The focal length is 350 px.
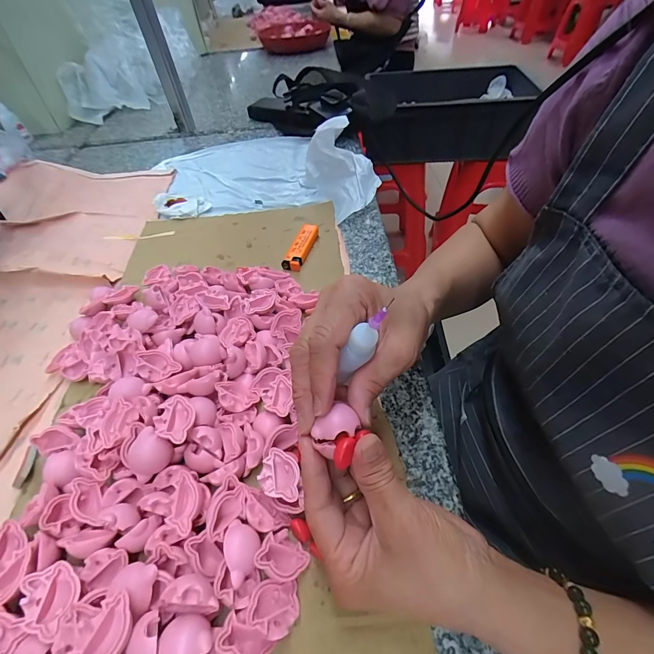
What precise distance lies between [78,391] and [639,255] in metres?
0.437

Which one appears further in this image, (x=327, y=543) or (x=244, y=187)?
(x=244, y=187)

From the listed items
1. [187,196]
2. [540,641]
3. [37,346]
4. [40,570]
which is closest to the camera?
[540,641]

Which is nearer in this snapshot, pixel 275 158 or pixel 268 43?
pixel 275 158

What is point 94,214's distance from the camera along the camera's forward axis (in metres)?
0.540

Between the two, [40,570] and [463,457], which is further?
[463,457]

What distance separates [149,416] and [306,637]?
6.92 inches

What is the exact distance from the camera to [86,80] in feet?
2.755

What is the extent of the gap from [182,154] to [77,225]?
275 millimetres

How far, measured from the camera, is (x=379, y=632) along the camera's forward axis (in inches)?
8.11

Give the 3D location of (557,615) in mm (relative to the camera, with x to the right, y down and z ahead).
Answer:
(119, 149, 181)

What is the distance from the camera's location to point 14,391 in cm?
34.0

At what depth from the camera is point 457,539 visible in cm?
18.4

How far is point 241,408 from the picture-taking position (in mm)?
286

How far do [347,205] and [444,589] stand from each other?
1.474ft

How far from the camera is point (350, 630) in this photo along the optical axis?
0.681ft

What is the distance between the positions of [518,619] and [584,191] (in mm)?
239

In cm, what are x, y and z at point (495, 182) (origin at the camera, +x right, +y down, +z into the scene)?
(58.6, -50.3, 122.1)

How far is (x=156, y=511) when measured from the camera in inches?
9.44

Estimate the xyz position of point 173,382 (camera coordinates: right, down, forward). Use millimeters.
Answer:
(-125, 46, 287)

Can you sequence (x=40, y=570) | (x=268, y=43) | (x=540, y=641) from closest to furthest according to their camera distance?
(x=540, y=641) < (x=40, y=570) < (x=268, y=43)

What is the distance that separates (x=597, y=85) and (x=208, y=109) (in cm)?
90.4

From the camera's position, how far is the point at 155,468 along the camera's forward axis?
0.249 meters
